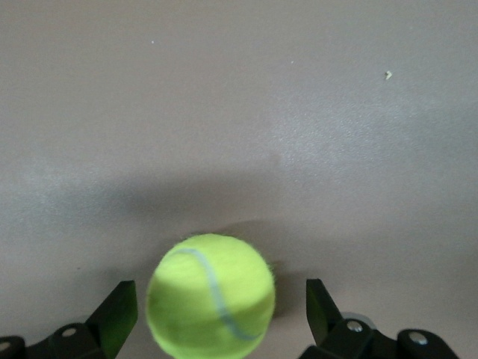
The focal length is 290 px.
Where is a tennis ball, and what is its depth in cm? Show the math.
Pixel: (211, 297)
Opposite edges: (147, 296), (274, 296)
Apparent size = 274 - 147 = 127 px
Physical size: about 6.9 cm
Distance = focal length * physical size / apparent size = 290 * 6.9 / 127 = 15.8 cm
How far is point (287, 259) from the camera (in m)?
0.189
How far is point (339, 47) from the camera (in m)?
0.183
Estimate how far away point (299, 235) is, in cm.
18.8
